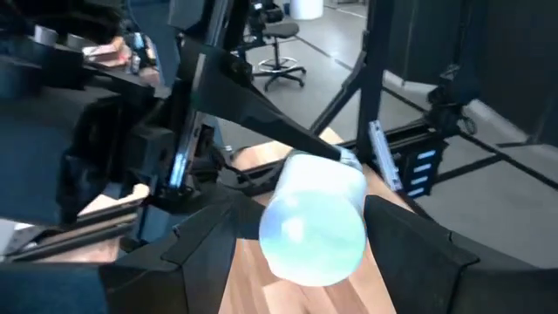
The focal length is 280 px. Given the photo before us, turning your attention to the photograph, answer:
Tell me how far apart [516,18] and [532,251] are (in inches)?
58.60

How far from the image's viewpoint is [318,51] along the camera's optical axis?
3.793m

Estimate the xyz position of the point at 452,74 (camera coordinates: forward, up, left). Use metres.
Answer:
(0.614, 0.186, -0.376)

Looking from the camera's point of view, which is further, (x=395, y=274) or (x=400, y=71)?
(x=400, y=71)

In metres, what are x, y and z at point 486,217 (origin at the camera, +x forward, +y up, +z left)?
(1.479, -0.308, -1.092)

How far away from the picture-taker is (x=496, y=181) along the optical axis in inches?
65.94

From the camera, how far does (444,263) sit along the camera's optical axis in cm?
6.3

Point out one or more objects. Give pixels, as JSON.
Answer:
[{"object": "office chair", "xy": [281, 30]}]

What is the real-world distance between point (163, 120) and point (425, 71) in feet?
9.994

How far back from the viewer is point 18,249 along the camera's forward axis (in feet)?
1.694

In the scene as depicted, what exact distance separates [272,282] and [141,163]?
1.199 ft

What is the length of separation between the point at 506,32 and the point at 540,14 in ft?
0.687

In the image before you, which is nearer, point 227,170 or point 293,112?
point 227,170

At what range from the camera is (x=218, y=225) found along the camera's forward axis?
0.079 meters

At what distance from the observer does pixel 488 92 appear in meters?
2.134

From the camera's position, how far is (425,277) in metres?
0.070

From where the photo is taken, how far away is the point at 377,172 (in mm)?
632

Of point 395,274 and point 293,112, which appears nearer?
point 395,274
